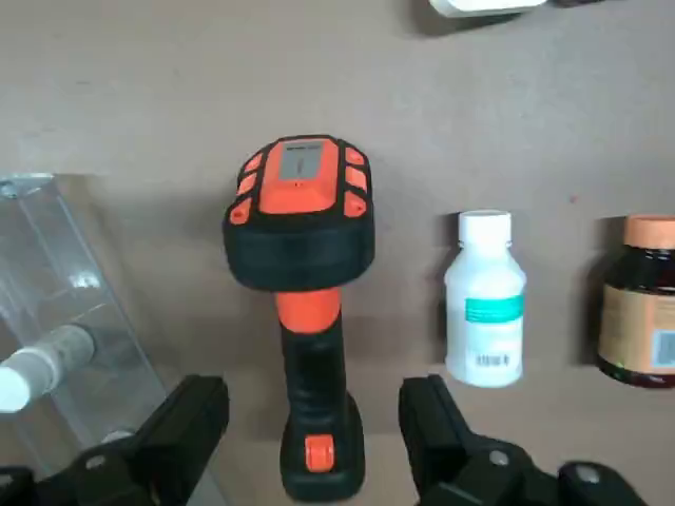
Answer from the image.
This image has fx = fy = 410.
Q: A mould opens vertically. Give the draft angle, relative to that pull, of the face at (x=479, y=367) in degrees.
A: Roughly 67°
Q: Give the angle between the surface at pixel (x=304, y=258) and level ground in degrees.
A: Roughly 1°
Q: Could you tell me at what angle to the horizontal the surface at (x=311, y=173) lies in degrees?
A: Roughly 66°
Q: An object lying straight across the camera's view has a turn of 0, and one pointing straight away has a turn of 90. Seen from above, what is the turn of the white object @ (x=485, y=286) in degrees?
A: Roughly 87°
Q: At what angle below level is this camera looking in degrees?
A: Roughly 77°
